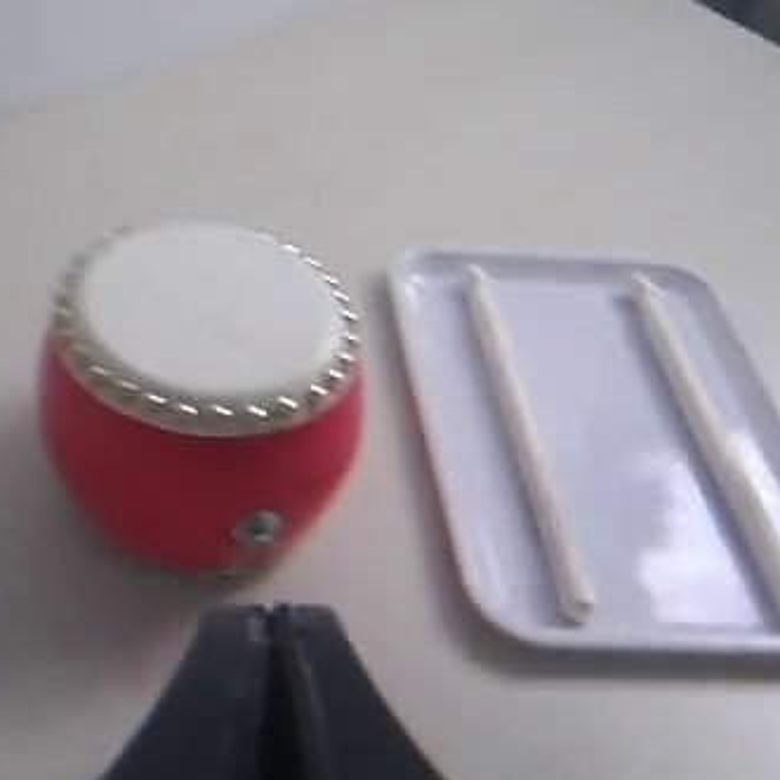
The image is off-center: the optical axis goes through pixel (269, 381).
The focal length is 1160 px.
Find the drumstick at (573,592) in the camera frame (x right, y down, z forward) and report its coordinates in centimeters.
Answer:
[13.4, 9.4, 51.3]
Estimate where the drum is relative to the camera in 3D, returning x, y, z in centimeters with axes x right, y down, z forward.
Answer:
[-2.7, -0.2, 42.9]
